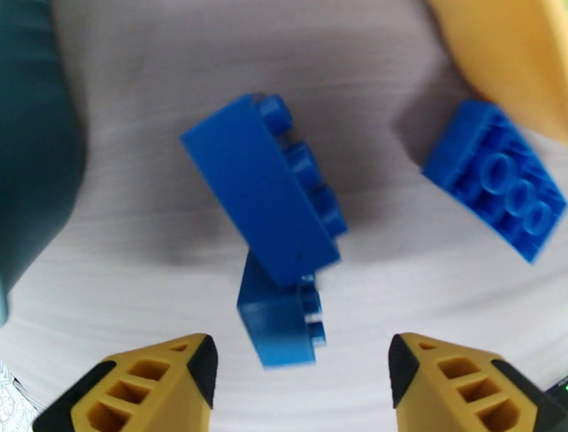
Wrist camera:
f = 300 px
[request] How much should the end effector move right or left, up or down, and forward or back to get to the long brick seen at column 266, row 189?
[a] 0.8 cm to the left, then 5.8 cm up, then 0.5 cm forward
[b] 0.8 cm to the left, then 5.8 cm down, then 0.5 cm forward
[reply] [a]
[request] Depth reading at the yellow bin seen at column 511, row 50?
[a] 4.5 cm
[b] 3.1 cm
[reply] [a]
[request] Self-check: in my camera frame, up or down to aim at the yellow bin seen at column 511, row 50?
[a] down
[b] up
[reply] [b]
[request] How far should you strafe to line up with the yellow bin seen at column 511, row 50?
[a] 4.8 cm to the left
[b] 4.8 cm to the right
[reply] [b]
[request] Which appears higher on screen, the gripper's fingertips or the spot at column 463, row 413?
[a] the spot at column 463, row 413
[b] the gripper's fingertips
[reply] [b]
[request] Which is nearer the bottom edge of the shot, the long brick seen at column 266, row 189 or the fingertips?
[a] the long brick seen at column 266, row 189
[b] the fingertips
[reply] [b]
